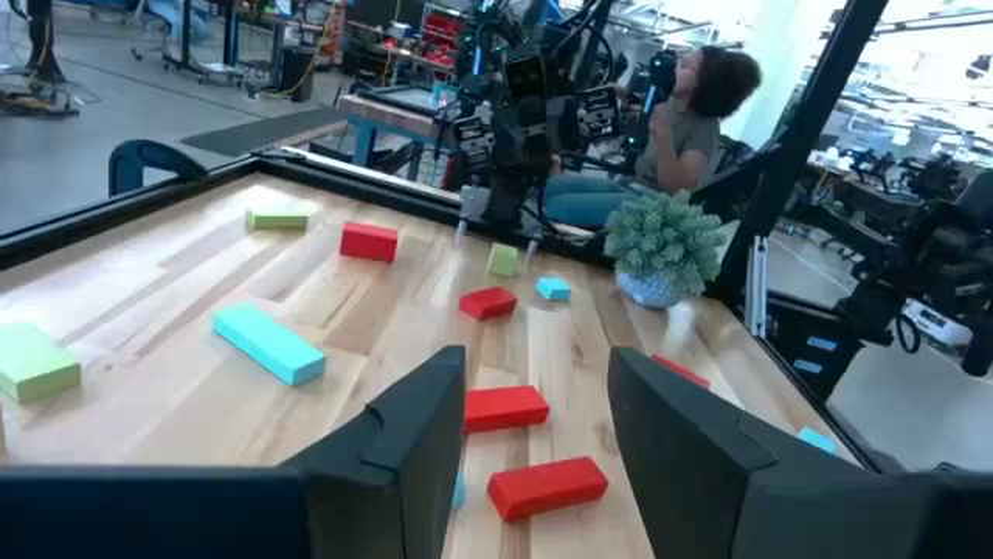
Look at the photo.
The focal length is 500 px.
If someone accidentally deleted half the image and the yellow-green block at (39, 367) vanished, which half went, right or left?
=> left
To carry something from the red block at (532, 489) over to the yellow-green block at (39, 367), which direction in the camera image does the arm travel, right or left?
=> left
